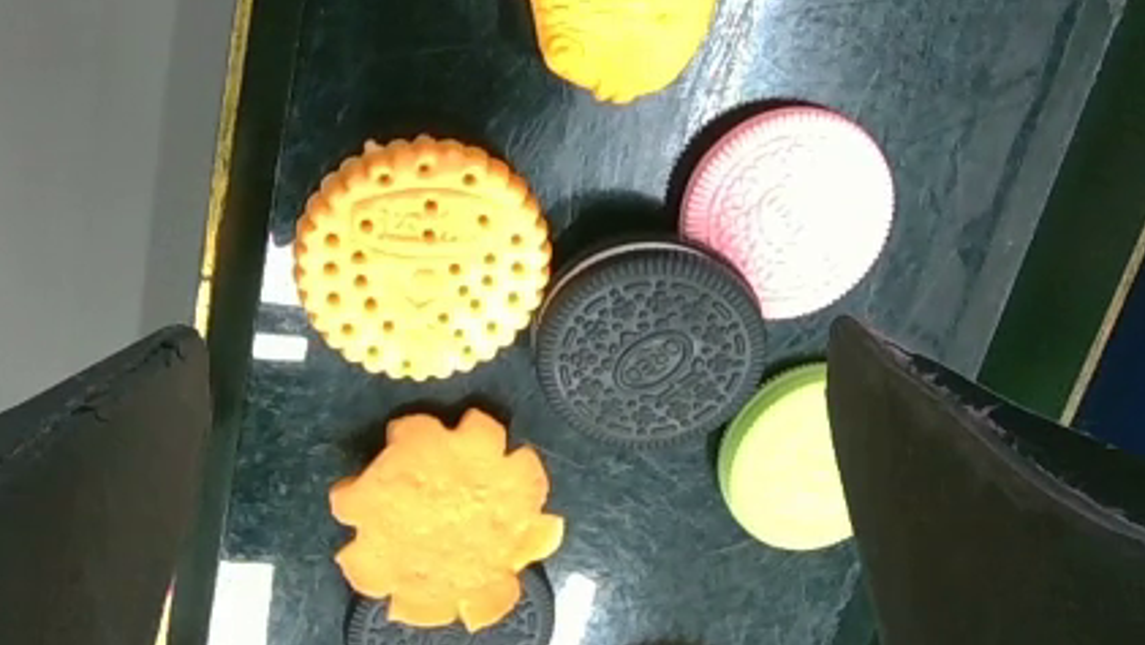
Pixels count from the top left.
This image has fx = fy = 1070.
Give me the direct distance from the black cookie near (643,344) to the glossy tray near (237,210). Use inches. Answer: About 3.2 inches apart.
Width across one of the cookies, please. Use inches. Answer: Around 1.9 inches across.
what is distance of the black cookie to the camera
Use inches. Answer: 8.1 inches or so.
